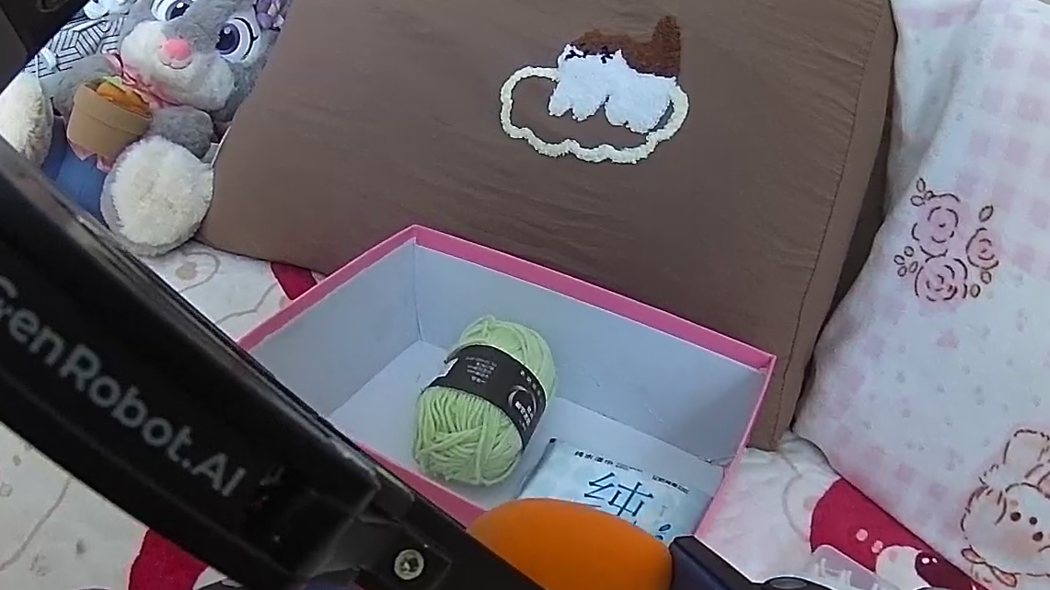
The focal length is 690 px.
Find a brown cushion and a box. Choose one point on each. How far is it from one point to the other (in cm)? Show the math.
Brown cushion: pixel (368, 127), depth ≈ 56.9 cm
Box: pixel (660, 393), depth ≈ 48.0 cm
Offset in the image plane ≈ 33.2 cm
Depth offset = 56.9 − 48.0 = 8.9 cm
Total distance = √(offset in the image plane² + depth offset²) = √(33.2² + 8.9²) = 34.4 cm
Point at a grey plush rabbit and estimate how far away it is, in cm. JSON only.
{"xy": [200, 36], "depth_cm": 62.7}
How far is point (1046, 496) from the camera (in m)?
0.358
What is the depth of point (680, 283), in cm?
46.0
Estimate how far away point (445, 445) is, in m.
0.423
